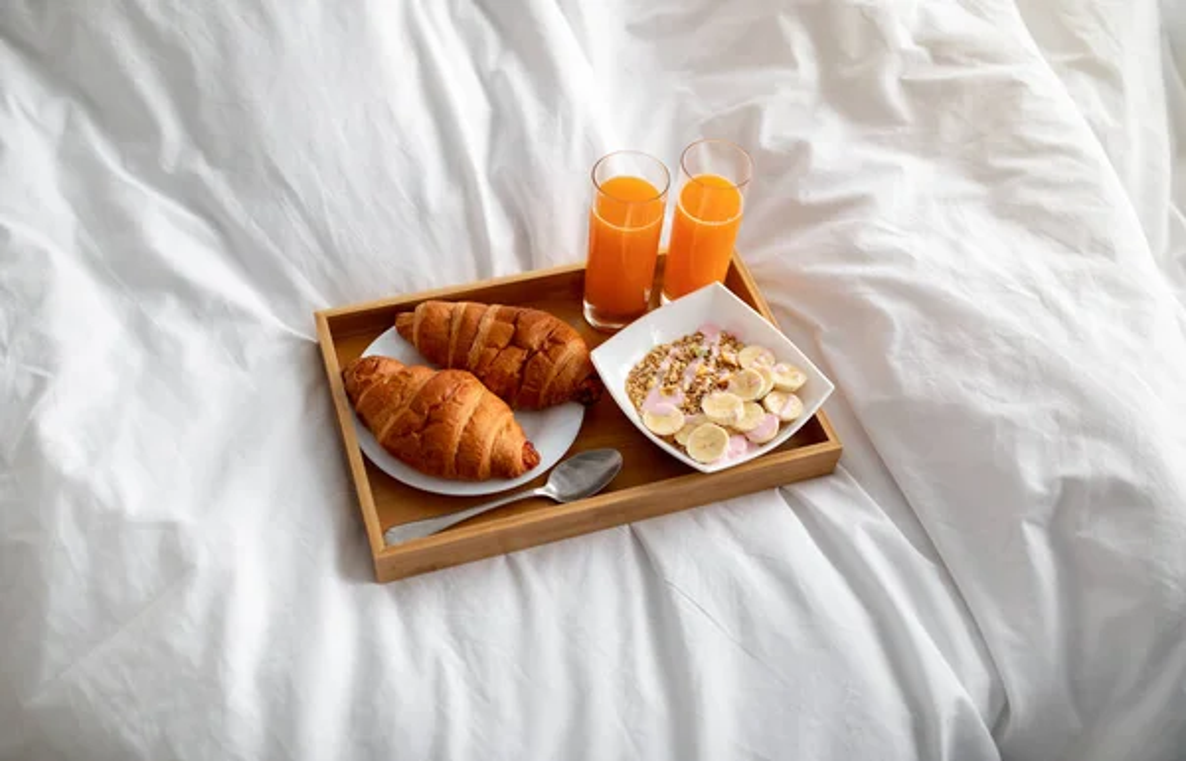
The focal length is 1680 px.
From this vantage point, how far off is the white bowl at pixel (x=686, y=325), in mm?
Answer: The white bowl at pixel (x=686, y=325) sits about 1279 mm away.
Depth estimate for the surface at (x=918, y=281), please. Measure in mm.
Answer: Approximately 1254 mm.
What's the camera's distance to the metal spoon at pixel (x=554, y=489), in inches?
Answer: It's 46.4 in away.
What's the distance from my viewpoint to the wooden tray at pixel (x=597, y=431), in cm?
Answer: I'd estimate 124.0 cm.
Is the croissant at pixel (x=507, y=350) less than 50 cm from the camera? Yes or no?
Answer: no
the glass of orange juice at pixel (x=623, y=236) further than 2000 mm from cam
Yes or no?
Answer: no
